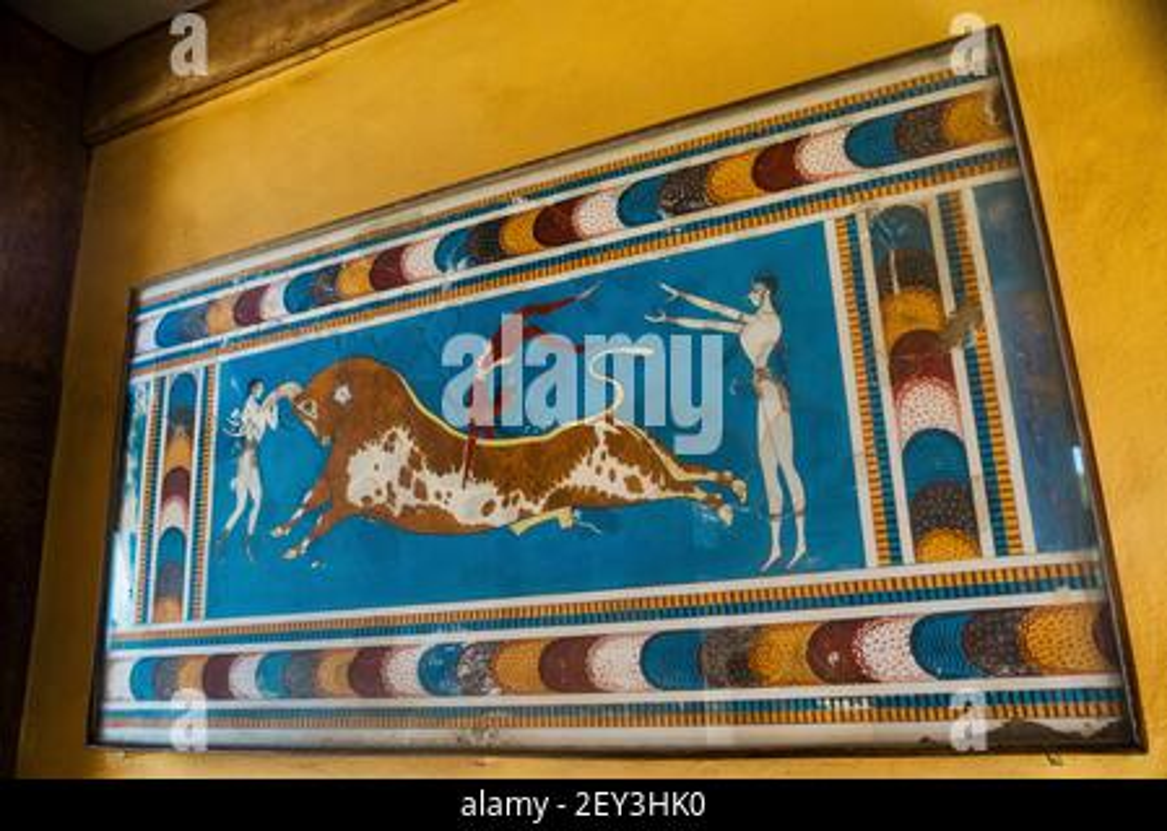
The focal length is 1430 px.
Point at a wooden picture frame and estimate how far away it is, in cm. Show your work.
Position in the image: (638, 489)
Edge pixels: (115, 536), (1074, 388)
Apparent size = √((1074 - 115)² + (536 - 388)²) = 970 px
Real size ≈ 125.0 cm
Depth = focal length · real size / apparent size = 1430 · 125.0 / 970 = 184.3 cm
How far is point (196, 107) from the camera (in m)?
2.470
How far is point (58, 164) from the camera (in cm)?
251.9
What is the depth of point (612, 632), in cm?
178.3
